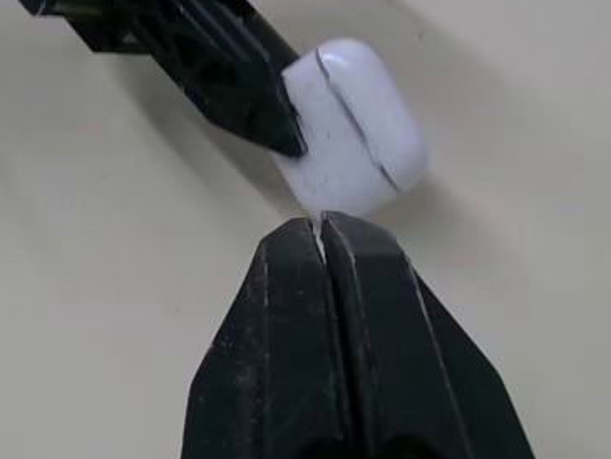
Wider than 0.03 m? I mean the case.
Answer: Yes
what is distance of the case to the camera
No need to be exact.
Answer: 0.19 m
